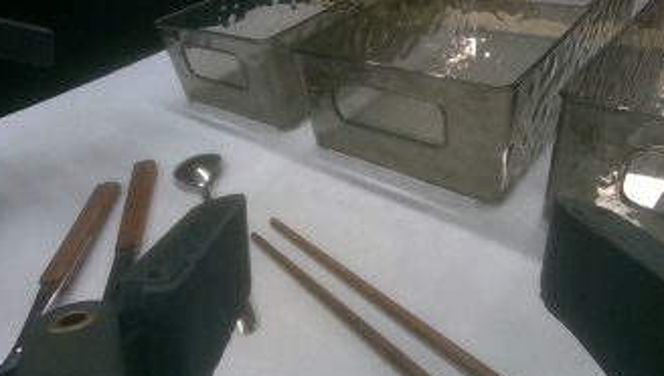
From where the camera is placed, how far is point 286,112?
0.36 m

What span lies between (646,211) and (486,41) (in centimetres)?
29.3

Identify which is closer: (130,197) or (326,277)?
(326,277)

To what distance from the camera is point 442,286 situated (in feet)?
0.71

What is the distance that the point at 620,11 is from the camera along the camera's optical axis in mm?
318

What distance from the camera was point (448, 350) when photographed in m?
0.19

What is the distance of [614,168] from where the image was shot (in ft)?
0.61

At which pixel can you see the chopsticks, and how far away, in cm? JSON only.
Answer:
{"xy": [375, 338], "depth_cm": 19.7}

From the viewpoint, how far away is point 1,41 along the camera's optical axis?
0.998 feet

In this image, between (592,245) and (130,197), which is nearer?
(592,245)

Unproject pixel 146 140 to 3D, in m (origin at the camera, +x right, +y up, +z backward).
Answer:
(-0.160, 0.041, -0.391)

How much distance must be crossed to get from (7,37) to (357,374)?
0.31m

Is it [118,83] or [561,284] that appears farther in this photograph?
[118,83]

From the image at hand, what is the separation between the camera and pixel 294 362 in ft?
0.65

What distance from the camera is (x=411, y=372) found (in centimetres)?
18.2

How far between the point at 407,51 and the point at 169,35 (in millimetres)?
213

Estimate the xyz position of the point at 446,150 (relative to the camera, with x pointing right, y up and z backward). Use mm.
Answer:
(66, 22, -250)

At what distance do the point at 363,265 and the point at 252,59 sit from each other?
0.608 ft
